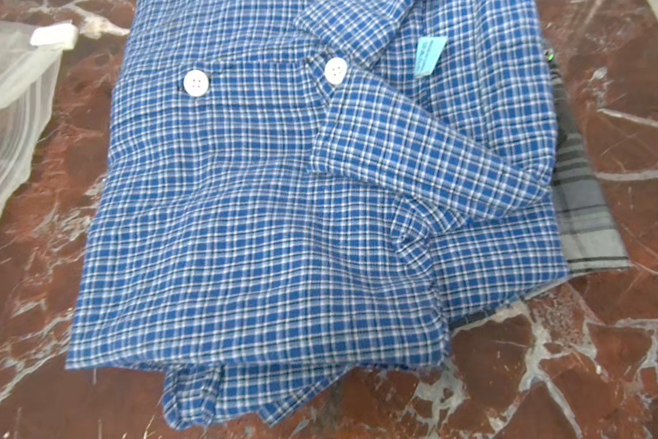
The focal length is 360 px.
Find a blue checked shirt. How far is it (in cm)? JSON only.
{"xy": [316, 217], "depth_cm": 17.1}
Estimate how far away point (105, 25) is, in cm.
27.0
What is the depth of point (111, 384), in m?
0.18
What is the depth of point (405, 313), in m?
0.14
